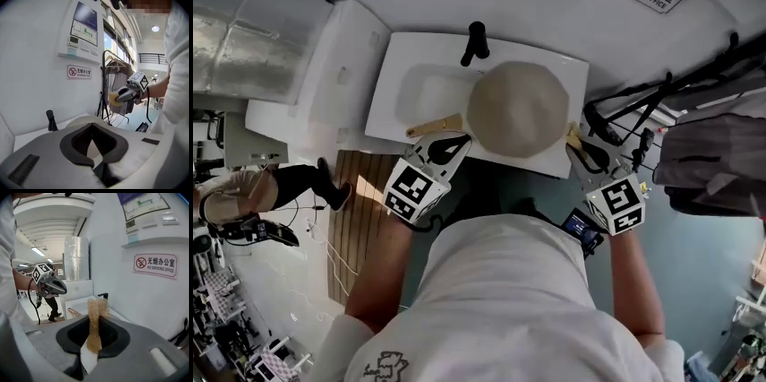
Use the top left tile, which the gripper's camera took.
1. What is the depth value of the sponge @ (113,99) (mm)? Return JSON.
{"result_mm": 257}
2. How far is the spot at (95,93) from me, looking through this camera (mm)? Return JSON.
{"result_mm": 643}
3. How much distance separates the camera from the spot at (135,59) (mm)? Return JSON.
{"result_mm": 2736}
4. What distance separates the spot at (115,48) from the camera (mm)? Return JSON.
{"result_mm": 1275}
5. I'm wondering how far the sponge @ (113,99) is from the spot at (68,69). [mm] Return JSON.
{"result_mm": 398}
